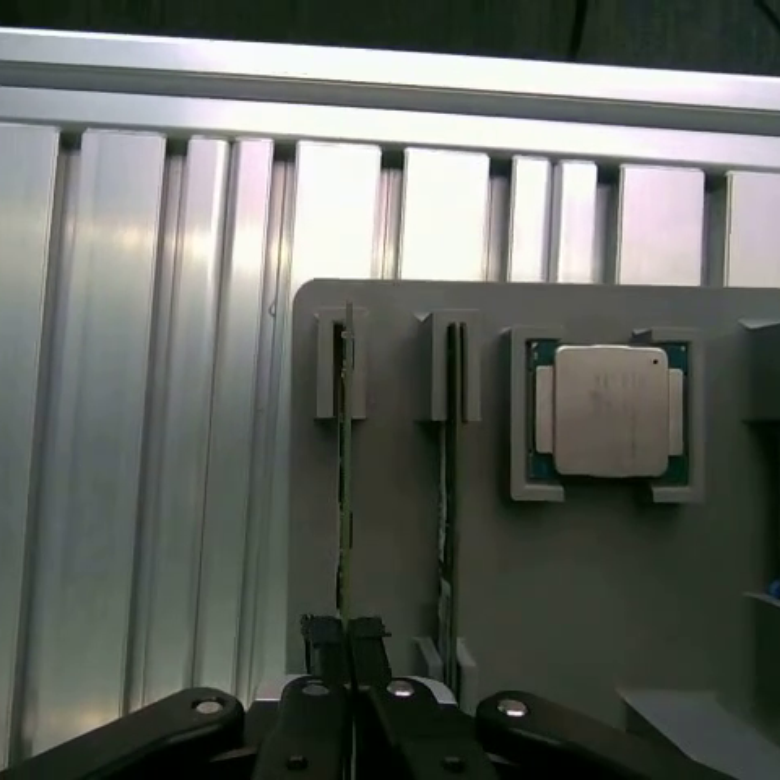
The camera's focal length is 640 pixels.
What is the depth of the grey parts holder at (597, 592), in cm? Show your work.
Real size ~ 17.1 cm
Edge pixels: (290, 497), (777, 509)
Size in pixels = sqrt((777 - 290)**2 + (509 - 497)**2) = 487 px
Depth = focal length * real size / size in pixels = 640 * 17.1 / 487 = 22.5 cm
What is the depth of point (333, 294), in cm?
22.7
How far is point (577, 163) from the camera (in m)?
0.235
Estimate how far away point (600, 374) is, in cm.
21.1
